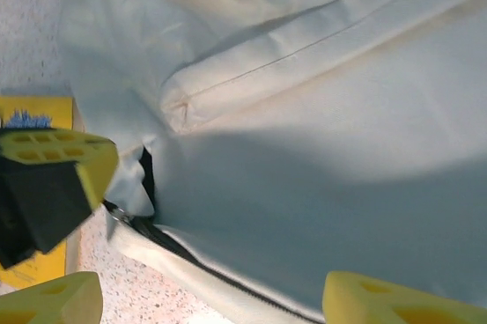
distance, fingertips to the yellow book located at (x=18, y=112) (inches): 13.8
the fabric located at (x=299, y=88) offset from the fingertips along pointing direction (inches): 5.8
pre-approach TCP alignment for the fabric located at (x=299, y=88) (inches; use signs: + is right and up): [+2.2, +0.7]
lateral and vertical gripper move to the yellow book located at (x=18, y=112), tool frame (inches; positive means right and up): [-8.0, -1.7]
